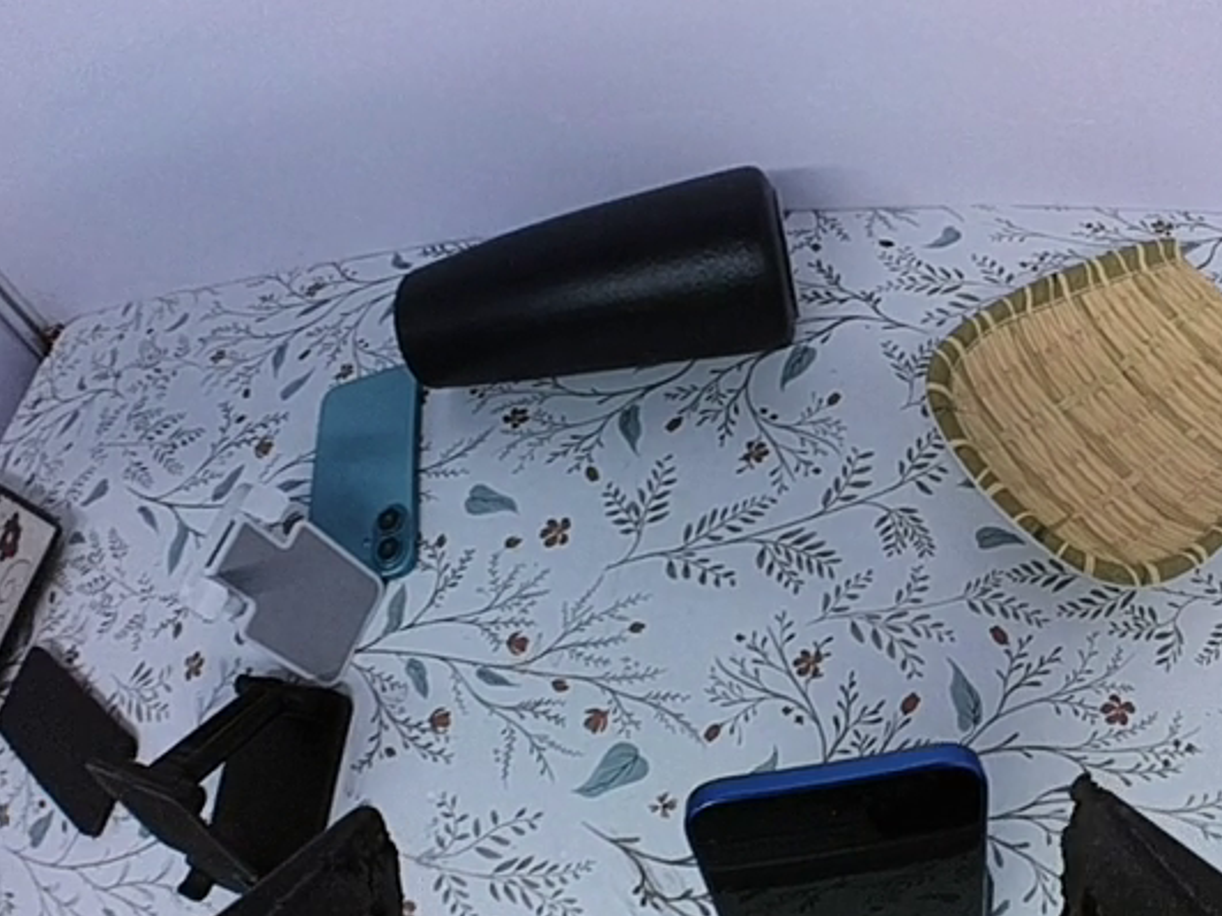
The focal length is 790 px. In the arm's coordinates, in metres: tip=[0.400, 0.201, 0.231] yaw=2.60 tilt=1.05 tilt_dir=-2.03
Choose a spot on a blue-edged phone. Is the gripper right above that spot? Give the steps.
Blue-edged phone: at (843, 871)
Spot straight below the gripper: (788, 887)
Offset right in the picture ≈ 0.014 m
Offset up in the picture ≈ 0.002 m
Picture right, in the arm's axes = (cos(yaw), sin(yaw)) = (cos(2.60), sin(2.60)) = (-0.857, 0.516)
Picture up, in the arm's axes = (-sin(yaw), cos(yaw)) = (-0.516, -0.857)
Move = offset right · picture right + offset up · picture up = 0.014 · (-0.857, 0.516) + 0.002 · (-0.516, -0.857) = (-0.013, 0.006) m
New position = tip + move = (0.400, 0.201) + (-0.013, 0.006) = (0.387, 0.207) m
Distance to move = √((-0.013)² + 0.006²) = 0.014 m
Lined up (within 0.02 m)? 0.014 < 0.02, so yes
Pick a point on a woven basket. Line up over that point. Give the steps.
Woven basket: at (1114, 401)
Spot straight below the gripper: (788, 887)
Offset right in the picture ≈ 0.175 m
Offset up in the picture ≈ 0.218 m
Picture right, in the arm's axes = (cos(yaw), sin(yaw)) = (cos(2.60), sin(2.60)) = (-0.857, 0.516)
Picture up, in the arm's axes = (-sin(yaw), cos(yaw)) = (-0.516, -0.857)
Move = offset right · picture right + offset up · picture up = 0.175 · (-0.857, 0.516) + 0.218 · (-0.516, -0.857) = (-0.262, -0.097) m
New position = tip + move = (0.400, 0.201) + (-0.262, -0.097) = (0.138, 0.104) m
Distance to move = √((-0.262)² + (-0.097)²) = 0.279 m
Lined up before the move (within 0.02 m)? 0.279 ≥ 0.02, so no
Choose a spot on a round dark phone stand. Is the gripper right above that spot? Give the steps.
Round dark phone stand: at (275, 744)
Spot straight below the gripper: (788, 887)
Offset right in the picture ≈ -0.261 m
Offset up in the picture ≈ 0.063 m
Picture right, in the arm's axes = (cos(yaw), sin(yaw)) = (cos(2.60), sin(2.60)) = (-0.857, 0.516)
Picture up, in the arm's axes = (-sin(yaw), cos(yaw)) = (-0.516, -0.857)
Move = offset right · picture right + offset up · picture up = -0.261 · (-0.857, 0.516) + 0.063 · (-0.516, -0.857) = (0.191, -0.189) m
New position = tip + move = (0.400, 0.201) + (0.191, -0.189) = (0.591, 0.012) m
Distance to move = √(0.191² + (-0.189)²) = 0.269 m
Lined up (within 0.02 m)? 0.269 ≥ 0.02, so no
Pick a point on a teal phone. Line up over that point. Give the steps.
Teal phone: at (362, 498)
Spot straight below the gripper: (788, 887)
Offset right in the picture ≈ -0.234 m
Offset up in the picture ≈ 0.205 m
Picture right, in the arm's axes = (cos(yaw), sin(yaw)) = (cos(2.60), sin(2.60)) = (-0.857, 0.516)
Picture up, in the arm's axes = (-sin(yaw), cos(yaw)) = (-0.516, -0.857)
Move = offset right · picture right + offset up · picture up = -0.234 · (-0.857, 0.516) + 0.205 · (-0.516, -0.857) = (0.095, -0.296) m
New position = tip + move = (0.400, 0.201) + (0.095, -0.296) = (0.495, -0.095) m
Distance to move = √(0.095² + (-0.296)²) = 0.311 m
Lined up before the move (within 0.02 m)? 0.311 ≥ 0.02, so no
